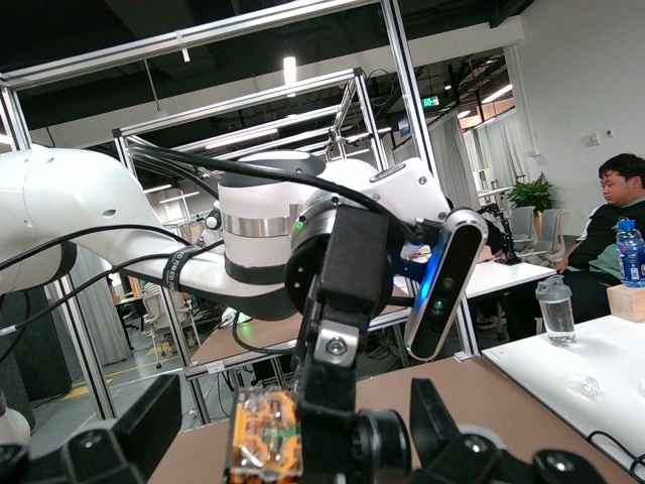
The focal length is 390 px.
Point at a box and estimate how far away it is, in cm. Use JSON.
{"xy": [626, 299], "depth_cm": 121.2}
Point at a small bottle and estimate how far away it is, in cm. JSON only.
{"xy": [630, 244], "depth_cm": 120.5}
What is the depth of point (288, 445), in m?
0.16
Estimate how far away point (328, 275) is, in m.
0.21
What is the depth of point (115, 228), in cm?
41.8
